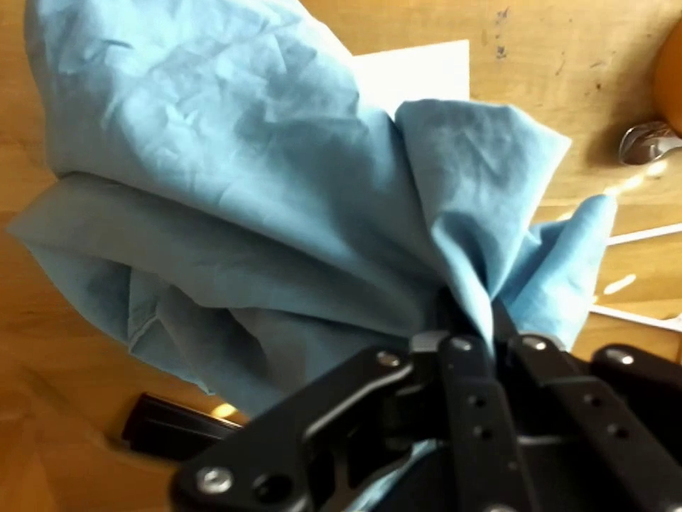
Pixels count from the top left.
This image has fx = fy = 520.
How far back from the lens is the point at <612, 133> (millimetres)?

420 mm, roughly.

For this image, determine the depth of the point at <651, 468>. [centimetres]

Roughly 7.5 cm from the viewpoint.

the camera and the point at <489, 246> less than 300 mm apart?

Yep.

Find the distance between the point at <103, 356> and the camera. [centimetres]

Roughly 44.7 cm.

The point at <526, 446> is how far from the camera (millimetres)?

Somewhere near 94 mm.

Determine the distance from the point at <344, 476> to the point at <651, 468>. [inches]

Roughly 2.4 in.

